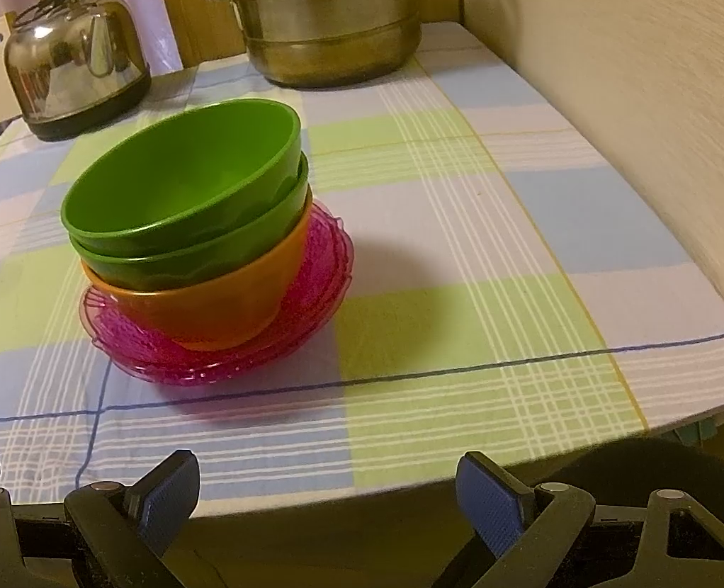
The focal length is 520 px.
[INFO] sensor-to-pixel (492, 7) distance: 0.704 m.
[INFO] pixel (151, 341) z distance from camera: 0.307 m.
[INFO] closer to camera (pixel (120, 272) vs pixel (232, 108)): Pixel (120, 272).
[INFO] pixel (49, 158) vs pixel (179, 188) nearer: Pixel (179, 188).
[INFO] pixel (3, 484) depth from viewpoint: 0.284 m.
